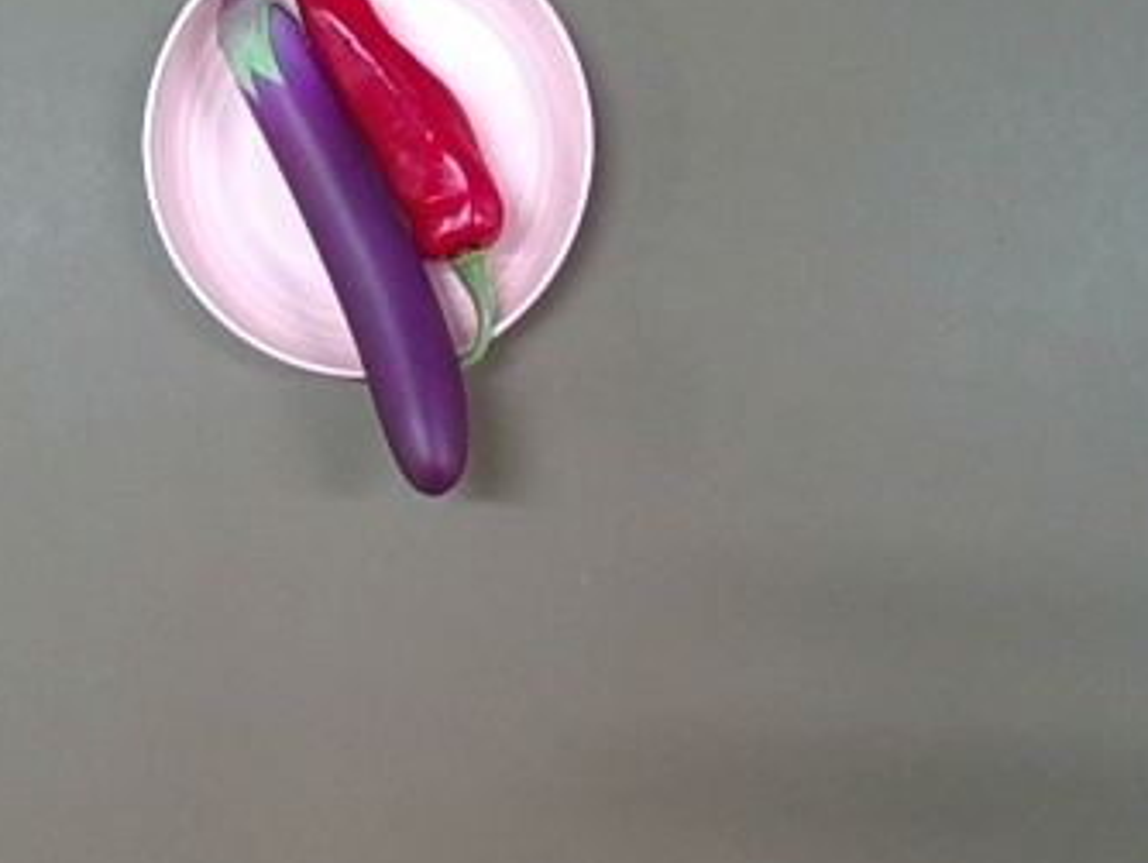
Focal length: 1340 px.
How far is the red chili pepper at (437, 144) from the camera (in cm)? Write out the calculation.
Real size ≈ 4.3 cm
Edges: (383, 171), (473, 127)
Size in the image = √((473 − 383)² + (171 − 127)²) = 100 px
Distance from the camera = focal length × real size / size in the image = 1340 × 4.3 / 100 = 57.6 cm
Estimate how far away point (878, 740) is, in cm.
64.4
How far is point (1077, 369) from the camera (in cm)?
60.8
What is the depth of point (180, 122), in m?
0.595
